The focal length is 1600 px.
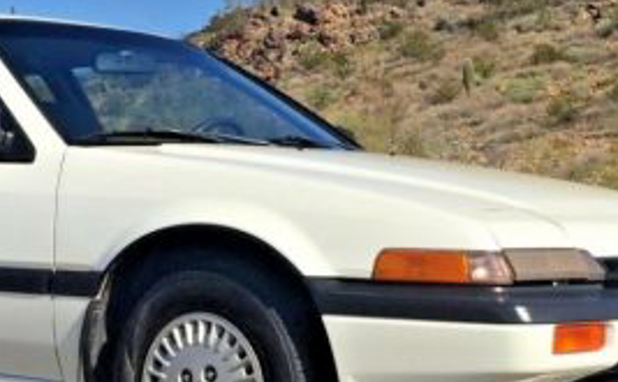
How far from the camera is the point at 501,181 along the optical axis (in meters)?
5.20

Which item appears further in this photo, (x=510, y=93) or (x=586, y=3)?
(x=586, y=3)

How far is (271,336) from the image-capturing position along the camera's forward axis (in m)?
4.60

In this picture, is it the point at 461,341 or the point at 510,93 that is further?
the point at 510,93

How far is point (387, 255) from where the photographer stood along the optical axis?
447 cm

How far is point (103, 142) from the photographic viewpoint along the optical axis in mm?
5153

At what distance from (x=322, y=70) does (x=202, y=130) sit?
4299 centimetres

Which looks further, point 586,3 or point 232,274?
point 586,3

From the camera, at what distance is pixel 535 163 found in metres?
29.4

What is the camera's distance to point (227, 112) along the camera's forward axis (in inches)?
229

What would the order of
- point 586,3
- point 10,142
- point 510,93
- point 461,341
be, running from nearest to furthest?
point 461,341 → point 10,142 → point 510,93 → point 586,3

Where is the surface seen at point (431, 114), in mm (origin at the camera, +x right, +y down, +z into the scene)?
(2903, -1814, 38853)

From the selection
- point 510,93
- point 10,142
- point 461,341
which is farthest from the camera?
point 510,93

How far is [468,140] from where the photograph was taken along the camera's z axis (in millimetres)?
35073

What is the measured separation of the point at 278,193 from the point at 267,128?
1.19m

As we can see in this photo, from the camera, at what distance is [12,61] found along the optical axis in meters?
5.43

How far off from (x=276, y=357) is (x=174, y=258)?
1.65 feet

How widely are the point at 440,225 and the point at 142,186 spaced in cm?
99

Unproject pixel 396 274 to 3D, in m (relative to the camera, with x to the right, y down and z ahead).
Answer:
(0.24, 0.23, 4.46)

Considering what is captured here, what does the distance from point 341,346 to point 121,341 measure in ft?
2.56

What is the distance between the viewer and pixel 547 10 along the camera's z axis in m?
48.8

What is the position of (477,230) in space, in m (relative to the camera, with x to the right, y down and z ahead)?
(0.45, 0.11, 4.39)

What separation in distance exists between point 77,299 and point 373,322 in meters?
1.04
